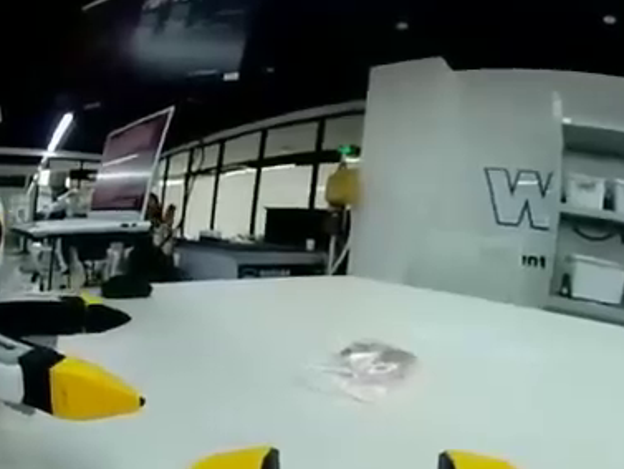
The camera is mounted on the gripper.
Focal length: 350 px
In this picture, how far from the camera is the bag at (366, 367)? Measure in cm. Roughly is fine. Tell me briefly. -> The distance between the lens and the bag at (366, 367) is 31 cm.
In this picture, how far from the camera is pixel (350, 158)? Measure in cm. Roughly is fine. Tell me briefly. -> The distance between the lens and pixel (350, 158) is 384 cm.
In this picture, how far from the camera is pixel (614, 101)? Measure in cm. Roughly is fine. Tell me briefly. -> The distance between the lens and pixel (614, 101) is 185 cm.
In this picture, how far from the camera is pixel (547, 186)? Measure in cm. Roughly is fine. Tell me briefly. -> The distance between the lens and pixel (547, 186) is 221 cm.
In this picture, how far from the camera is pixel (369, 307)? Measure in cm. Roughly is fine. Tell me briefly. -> The distance between the lens and pixel (369, 307) is 67 cm.
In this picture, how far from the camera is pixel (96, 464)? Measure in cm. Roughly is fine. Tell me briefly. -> The distance between the lens and pixel (96, 464) is 14 cm.
